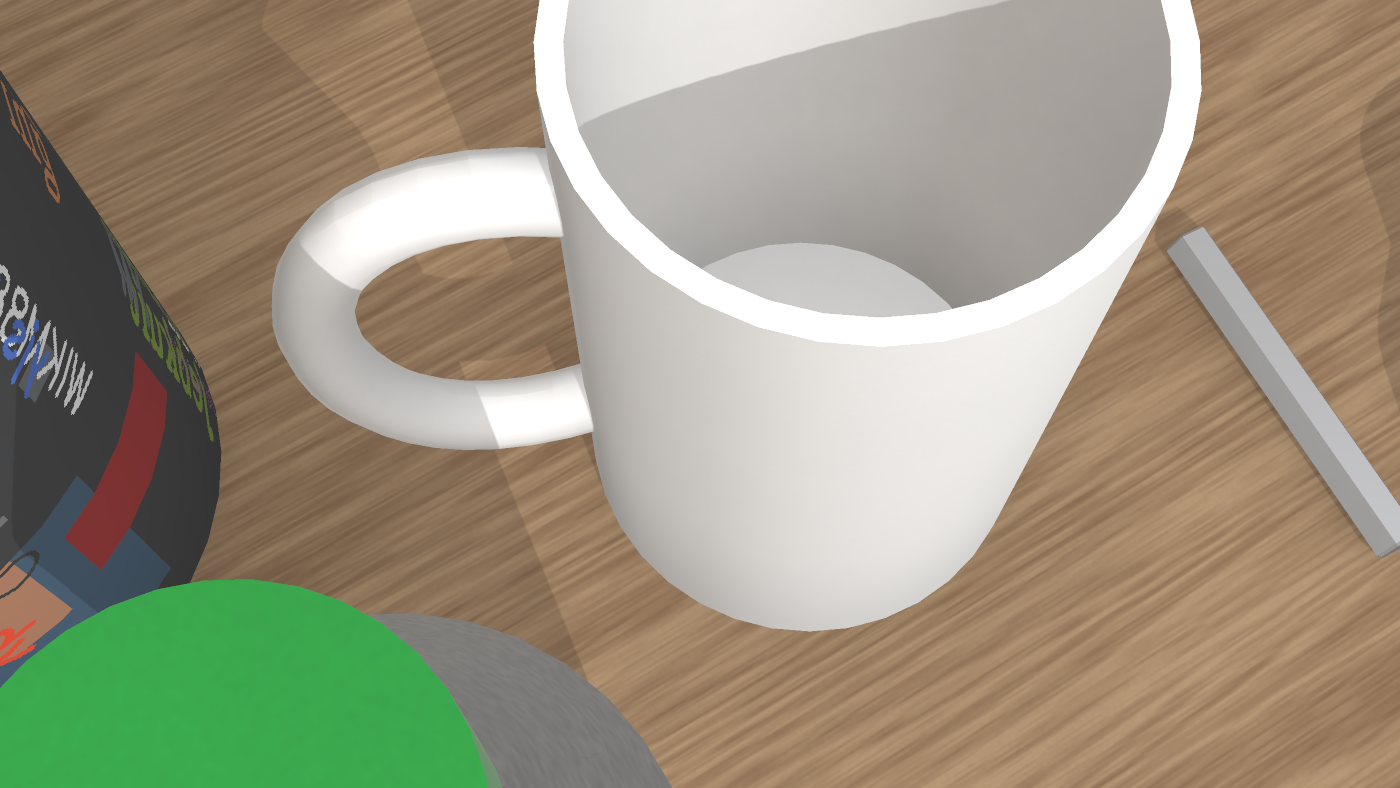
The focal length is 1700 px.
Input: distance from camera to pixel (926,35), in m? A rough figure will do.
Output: 0.22 m.
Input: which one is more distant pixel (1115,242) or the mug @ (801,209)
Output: The mug @ (801,209).
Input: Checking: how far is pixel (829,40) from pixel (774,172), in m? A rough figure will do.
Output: 0.04 m.
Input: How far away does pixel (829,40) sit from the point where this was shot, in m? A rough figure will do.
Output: 0.23 m.
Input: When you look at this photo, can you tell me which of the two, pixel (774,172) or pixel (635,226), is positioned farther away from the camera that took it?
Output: Pixel (774,172).
